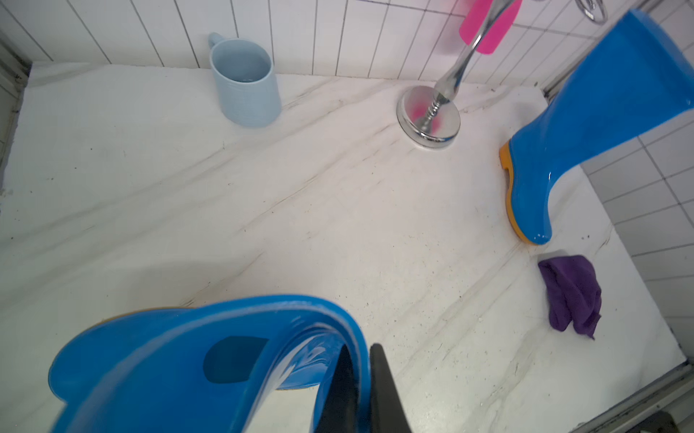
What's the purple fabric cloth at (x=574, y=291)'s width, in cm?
about 9.1 cm
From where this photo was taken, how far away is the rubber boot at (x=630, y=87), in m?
about 0.352 m
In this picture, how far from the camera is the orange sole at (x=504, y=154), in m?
about 0.542 m
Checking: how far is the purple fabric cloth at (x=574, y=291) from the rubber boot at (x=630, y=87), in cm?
about 30.9 cm
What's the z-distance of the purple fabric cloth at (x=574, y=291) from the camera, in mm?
about 428 mm
